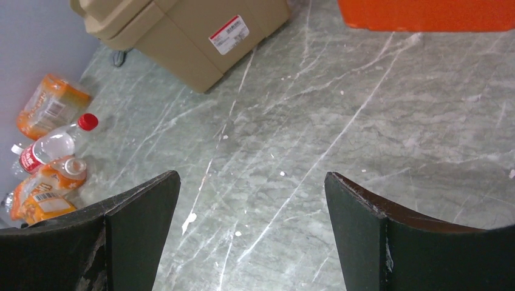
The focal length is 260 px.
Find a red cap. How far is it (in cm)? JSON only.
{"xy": [88, 120], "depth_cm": 50.7}
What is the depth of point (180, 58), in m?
0.37
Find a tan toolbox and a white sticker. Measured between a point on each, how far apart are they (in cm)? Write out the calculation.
Tan toolbox: at (195, 34), depth ≈ 35.3 cm
White sticker: at (229, 36), depth ≈ 38.4 cm
Difference in the image plane ≈ 4.3 cm
Depth difference = 38.4 − 35.3 = 3.1 cm
Distance = √(difference in the image plane² + depth difference²) = √(4.3² + 3.1²) = 5.3 cm
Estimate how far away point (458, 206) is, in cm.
24.9
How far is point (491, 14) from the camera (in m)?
0.27
